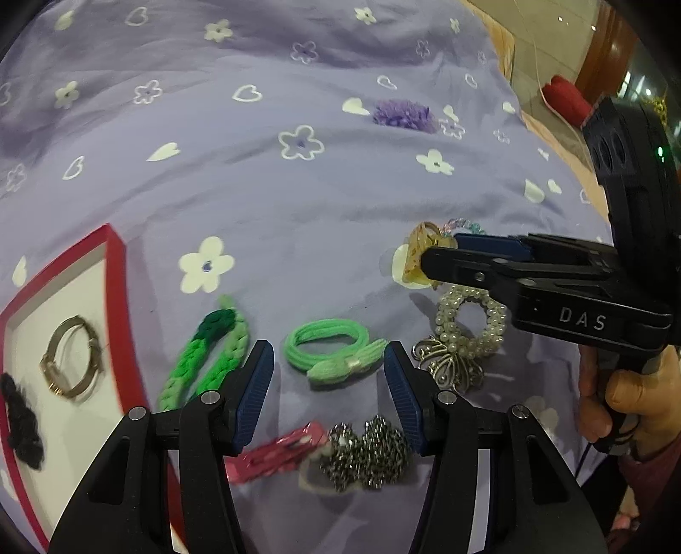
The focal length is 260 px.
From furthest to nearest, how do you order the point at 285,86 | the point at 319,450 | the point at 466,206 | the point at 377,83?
the point at 377,83 > the point at 285,86 > the point at 466,206 > the point at 319,450

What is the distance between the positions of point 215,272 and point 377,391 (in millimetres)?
129

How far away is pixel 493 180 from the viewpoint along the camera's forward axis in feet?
0.81

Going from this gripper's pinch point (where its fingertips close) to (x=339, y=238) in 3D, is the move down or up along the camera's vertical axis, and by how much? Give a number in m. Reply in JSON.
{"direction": "up", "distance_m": 0.065}

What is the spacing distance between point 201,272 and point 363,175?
0.16 m

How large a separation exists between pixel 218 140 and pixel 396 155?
18.3cm

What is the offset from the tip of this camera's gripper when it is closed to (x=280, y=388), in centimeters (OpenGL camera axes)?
(-2.6, -2.5, -0.5)

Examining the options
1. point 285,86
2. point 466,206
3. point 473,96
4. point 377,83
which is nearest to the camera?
point 466,206

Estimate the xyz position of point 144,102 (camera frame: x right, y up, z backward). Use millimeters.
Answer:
(-249, 241, -228)

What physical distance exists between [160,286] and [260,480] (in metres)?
0.14

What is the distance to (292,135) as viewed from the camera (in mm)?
227

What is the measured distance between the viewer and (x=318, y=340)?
0.15 meters

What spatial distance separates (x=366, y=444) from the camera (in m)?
0.12

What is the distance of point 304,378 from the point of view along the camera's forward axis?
14.0 centimetres

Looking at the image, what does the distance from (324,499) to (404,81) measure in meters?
0.57

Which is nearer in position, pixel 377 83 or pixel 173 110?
pixel 173 110

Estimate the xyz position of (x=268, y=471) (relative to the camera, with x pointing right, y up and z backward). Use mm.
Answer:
(-31, -99, -107)

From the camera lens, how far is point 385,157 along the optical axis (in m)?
0.24

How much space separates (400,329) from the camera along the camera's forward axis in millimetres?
161

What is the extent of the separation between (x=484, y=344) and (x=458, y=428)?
10.9 centimetres

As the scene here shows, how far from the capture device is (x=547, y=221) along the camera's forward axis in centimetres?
24.0

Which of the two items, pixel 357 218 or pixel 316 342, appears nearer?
pixel 316 342

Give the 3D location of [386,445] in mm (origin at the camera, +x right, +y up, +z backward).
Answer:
(32, -91, -122)

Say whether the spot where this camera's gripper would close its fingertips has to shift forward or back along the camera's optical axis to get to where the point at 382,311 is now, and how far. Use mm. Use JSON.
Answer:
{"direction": "forward", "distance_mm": 35}

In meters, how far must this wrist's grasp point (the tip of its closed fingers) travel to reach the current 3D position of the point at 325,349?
0.02

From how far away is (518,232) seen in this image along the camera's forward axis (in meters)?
0.22

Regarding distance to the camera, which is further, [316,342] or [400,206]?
[400,206]
